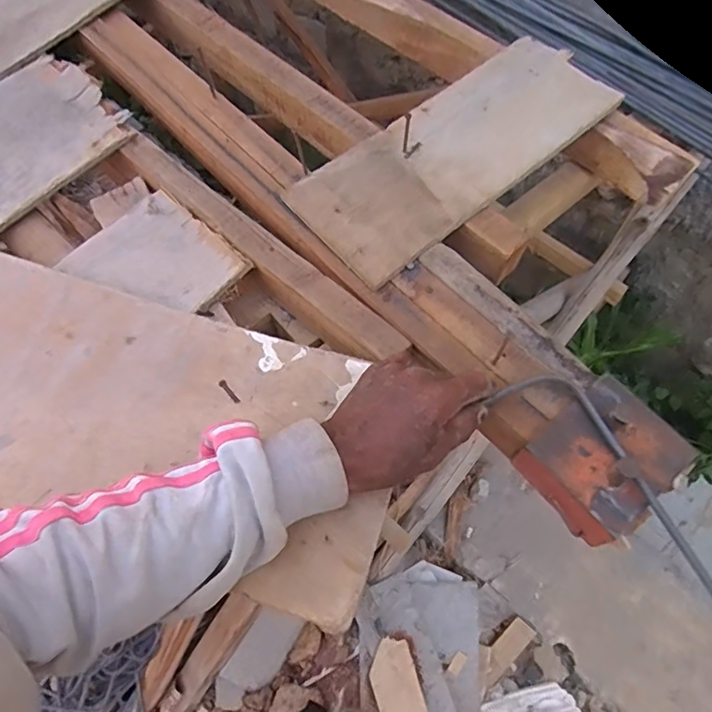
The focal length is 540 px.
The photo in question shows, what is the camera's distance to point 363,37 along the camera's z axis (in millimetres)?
1859

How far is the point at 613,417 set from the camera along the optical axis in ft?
1.319

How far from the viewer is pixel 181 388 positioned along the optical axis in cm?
44.9

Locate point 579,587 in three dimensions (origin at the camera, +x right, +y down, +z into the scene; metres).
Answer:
(0.525, 0.545, 1.259)

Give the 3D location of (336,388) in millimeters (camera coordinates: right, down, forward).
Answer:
(-16, 27, 452)

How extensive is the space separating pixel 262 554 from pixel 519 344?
26.9 cm

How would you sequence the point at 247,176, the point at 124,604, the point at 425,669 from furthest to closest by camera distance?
the point at 425,669 > the point at 247,176 > the point at 124,604

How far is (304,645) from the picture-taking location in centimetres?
125.6

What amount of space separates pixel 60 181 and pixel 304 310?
0.318 metres

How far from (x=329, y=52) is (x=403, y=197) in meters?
1.784

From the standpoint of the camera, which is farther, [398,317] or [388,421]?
[398,317]

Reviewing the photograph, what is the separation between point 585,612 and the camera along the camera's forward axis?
1.251m

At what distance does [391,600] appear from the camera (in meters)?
1.279

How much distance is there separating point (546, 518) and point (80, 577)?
3.942ft

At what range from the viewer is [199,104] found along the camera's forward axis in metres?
0.622

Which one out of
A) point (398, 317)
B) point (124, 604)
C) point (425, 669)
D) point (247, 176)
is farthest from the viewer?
point (425, 669)

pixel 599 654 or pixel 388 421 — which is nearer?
pixel 388 421

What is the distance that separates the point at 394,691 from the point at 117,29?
1.340m

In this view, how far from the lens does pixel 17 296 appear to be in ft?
1.632

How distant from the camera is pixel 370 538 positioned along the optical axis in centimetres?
39.2

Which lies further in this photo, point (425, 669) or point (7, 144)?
point (425, 669)

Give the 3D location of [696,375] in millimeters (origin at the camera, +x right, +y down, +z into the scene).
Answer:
(1018, 57, 1602)

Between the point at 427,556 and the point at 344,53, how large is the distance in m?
1.749
